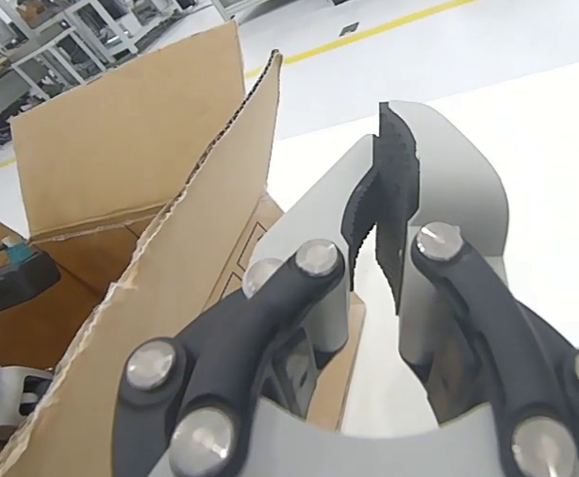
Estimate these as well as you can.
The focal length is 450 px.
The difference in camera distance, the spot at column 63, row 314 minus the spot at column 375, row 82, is -1486 mm.
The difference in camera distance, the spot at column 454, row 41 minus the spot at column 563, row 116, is 1464 mm.
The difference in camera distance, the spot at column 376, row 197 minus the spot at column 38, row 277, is -317 mm.
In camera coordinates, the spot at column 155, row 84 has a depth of 391 mm.
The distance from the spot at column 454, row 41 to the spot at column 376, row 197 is 2085 mm.
